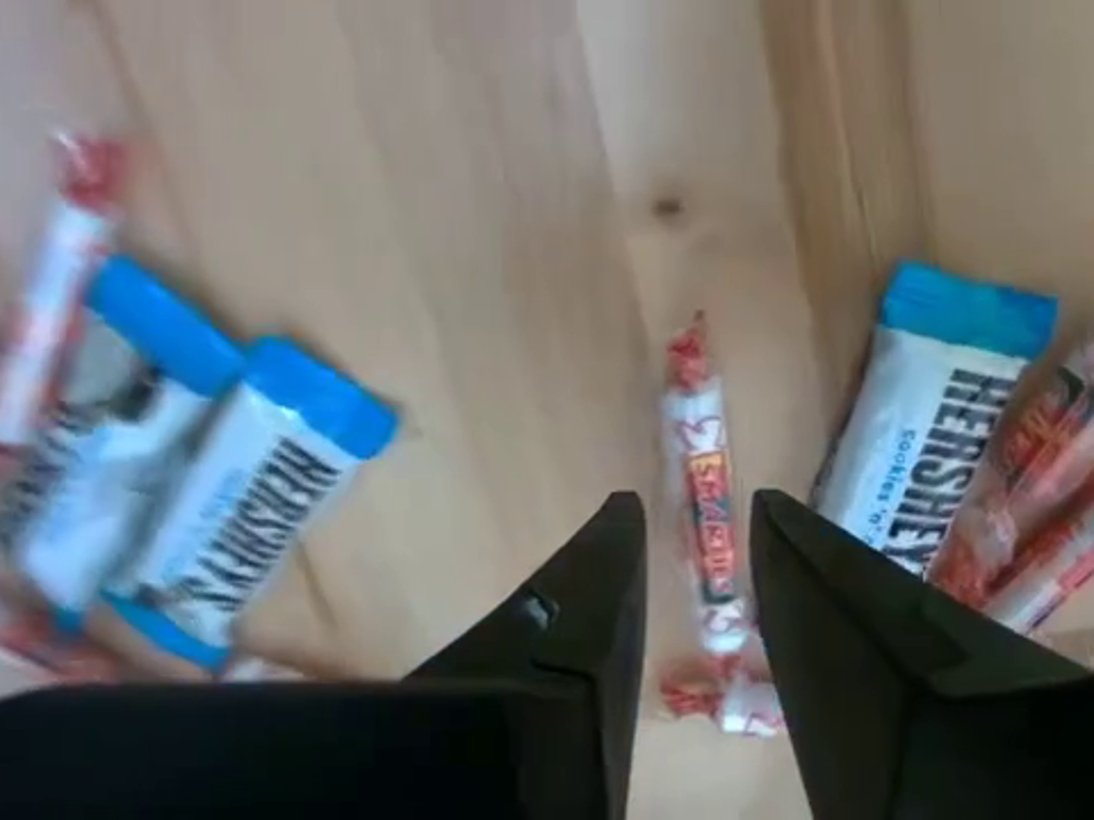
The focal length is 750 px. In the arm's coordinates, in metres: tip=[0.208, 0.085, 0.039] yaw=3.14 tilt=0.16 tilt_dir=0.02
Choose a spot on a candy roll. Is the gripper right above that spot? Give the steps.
Candy roll: pixel (707, 488)
Where the gripper would land: (736, 409)
Gap right in the picture ~ -0.005 m
Gap up in the picture ~ -0.016 m
Picture right, in the arm's axes = (cos(yaw), sin(yaw)) = (cos(3.14), sin(3.14)) = (-1.000, 0.002)
Picture up, in the arm's axes = (-sin(yaw), cos(yaw)) = (-0.002, -1.000)
Move = gap right * picture right + gap up * picture up = -0.005 * (-1.000, 0.002) + (-0.016) * (-0.002, -1.000) = (0.005, 0.016) m
Goal = tip + move = (0.208, 0.085) + (0.005, 0.016) = (0.213, 0.101) m
Length of the move = sqrt(0.005**2 + 0.016**2) = 0.017 m
Lined up (within 0.02 m)? 0.017 < 0.02, so yes
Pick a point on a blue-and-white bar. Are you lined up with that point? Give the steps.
Blue-and-white bar: pixel (924, 445)
Where the gripper would land: (736, 409)
Gap right in the picture ~ 0.037 m
Gap up in the picture ~ -0.002 m
Picture right, in the arm's axes = (cos(yaw), sin(yaw)) = (cos(3.14), sin(3.14)) = (-1.000, 0.002)
Picture up, in the arm's axes = (-sin(yaw), cos(yaw)) = (-0.002, -1.000)
Move = gap right * picture right + gap up * picture up = 0.037 * (-1.000, 0.002) + (-0.002) * (-0.002, -1.000) = (-0.037, 0.002) m
Goal = tip + move = (0.208, 0.085) + (-0.037, 0.002) = (0.171, 0.087) m
Length of the move = sqrt((-0.037)**2 + 0.002**2) = 0.037 m
Lined up (within 0.02 m)? 0.037 >= 0.02, so no
